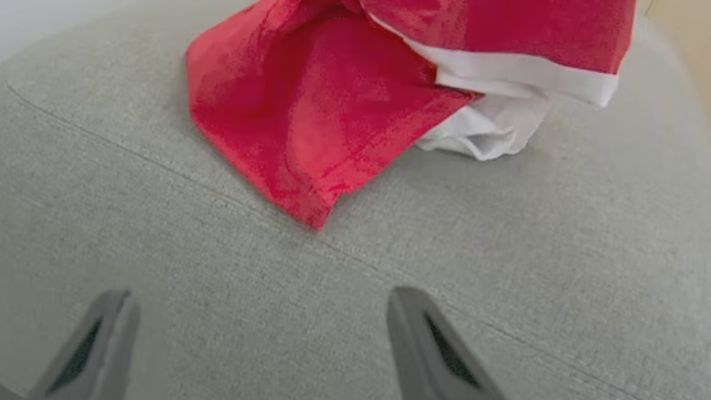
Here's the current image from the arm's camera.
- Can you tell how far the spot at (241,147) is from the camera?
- About 34.2 cm
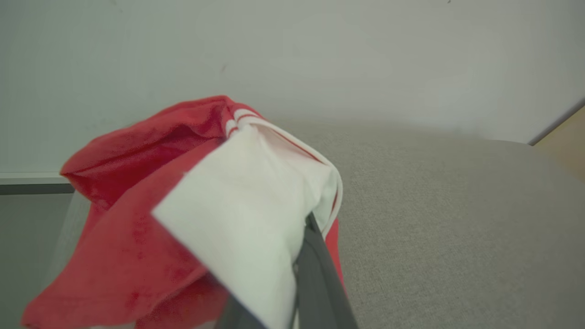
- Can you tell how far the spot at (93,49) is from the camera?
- About 31.0 cm
